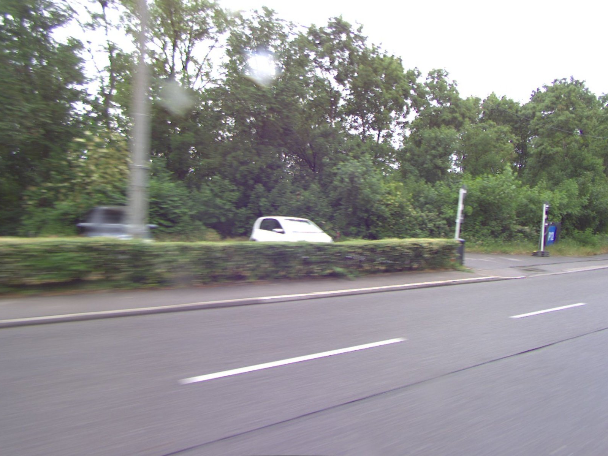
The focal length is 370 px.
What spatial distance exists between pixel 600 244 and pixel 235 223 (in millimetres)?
26256

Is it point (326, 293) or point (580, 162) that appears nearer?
point (326, 293)

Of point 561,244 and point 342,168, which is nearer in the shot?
point 342,168

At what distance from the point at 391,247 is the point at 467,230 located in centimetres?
1548

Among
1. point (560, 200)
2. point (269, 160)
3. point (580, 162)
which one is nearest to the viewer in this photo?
point (269, 160)

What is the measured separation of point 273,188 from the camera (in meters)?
22.8

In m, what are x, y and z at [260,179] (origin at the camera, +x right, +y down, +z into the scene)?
(-2.81, -2.93, 23.71)

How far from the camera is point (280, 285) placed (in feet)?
28.6

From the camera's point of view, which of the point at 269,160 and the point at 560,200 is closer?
the point at 269,160

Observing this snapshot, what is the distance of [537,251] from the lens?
74.6 ft

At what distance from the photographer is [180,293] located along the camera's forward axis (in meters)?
7.47

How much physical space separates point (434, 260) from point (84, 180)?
57.4 ft

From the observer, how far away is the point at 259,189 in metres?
22.5

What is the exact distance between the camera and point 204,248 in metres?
8.32

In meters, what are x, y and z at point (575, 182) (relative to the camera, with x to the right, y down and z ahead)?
(20.52, -3.32, 29.18)

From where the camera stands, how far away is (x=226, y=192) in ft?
72.9

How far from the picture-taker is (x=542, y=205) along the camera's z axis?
22.9 meters

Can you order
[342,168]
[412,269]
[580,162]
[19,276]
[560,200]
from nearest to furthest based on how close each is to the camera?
[19,276] → [412,269] → [342,168] → [560,200] → [580,162]

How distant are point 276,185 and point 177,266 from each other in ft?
52.1

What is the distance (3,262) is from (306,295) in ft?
18.6

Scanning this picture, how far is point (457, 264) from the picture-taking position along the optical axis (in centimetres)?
1348

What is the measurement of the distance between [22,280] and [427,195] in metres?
23.1

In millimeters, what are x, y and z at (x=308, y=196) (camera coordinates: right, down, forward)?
(273, -1851, 22644)
